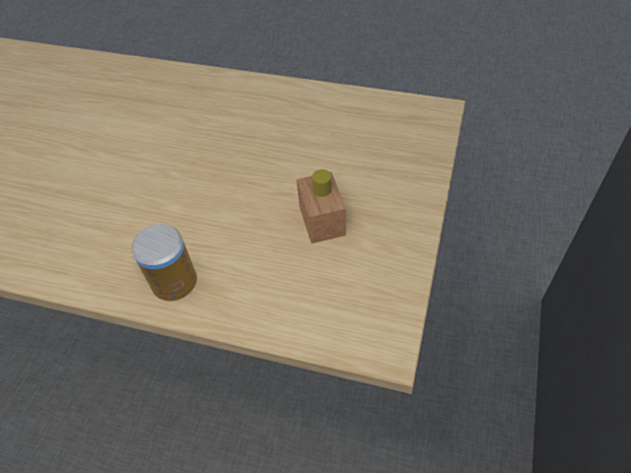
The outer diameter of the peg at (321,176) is 30 mm.
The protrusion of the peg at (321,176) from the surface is 32 mm.
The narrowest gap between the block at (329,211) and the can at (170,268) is 192 mm.
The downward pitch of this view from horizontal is 53 deg.
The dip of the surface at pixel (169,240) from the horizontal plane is 0 deg.
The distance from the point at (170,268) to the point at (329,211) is 257 mm.
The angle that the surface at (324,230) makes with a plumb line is 0 deg.
